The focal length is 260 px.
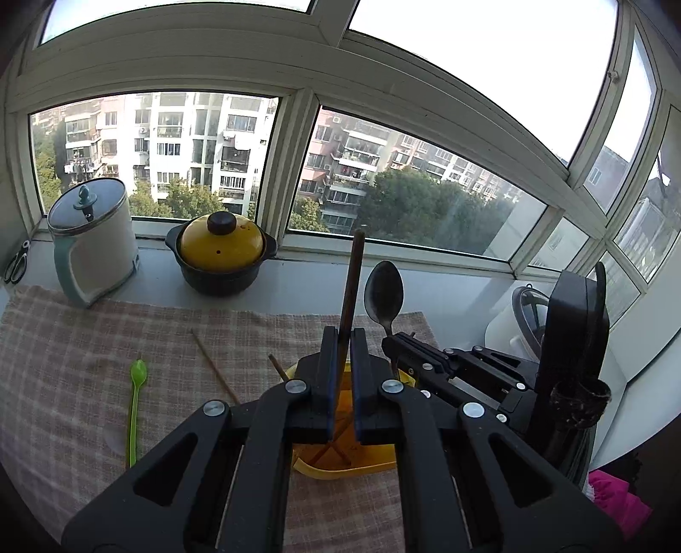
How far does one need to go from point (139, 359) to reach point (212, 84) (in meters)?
0.430

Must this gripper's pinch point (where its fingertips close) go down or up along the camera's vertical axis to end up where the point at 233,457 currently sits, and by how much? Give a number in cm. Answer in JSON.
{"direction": "down", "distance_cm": 2.3}

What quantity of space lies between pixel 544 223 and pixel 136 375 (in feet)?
3.824

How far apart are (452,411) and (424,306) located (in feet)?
1.732

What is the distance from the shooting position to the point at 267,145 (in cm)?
42.9

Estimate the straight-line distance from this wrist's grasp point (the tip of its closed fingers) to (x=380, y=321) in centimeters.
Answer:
7.7

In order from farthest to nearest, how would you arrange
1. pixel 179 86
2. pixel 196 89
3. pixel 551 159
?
pixel 551 159 → pixel 196 89 → pixel 179 86

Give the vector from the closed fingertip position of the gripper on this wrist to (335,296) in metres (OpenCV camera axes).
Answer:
(-0.012, 0.019, 0.386)

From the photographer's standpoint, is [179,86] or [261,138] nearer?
[179,86]

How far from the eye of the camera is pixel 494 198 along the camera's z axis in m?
0.639

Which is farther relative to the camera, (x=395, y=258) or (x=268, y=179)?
(x=395, y=258)

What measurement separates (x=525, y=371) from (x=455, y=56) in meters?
0.552

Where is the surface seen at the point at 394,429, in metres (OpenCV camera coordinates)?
(0.015, 0.047, 0.065)

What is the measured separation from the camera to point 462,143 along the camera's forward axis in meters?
0.440

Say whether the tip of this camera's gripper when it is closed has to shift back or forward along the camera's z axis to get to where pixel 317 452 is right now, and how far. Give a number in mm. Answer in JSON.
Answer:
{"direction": "forward", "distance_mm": 142}

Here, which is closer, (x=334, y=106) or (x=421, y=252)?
(x=334, y=106)

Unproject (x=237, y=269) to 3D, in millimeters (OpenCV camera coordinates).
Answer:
(-159, 2, 380)

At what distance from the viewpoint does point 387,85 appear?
0.336 meters

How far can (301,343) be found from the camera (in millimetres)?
404

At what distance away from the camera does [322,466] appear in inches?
10.38

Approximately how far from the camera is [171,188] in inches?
17.04

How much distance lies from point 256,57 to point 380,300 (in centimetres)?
36.4

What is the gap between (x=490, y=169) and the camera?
530mm

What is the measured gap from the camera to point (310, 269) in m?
0.551

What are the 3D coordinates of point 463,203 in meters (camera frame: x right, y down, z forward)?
(0.324, -0.174, 0.633)

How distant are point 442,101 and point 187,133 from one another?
45.5 cm

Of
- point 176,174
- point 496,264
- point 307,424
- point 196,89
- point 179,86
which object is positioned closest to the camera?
point 307,424
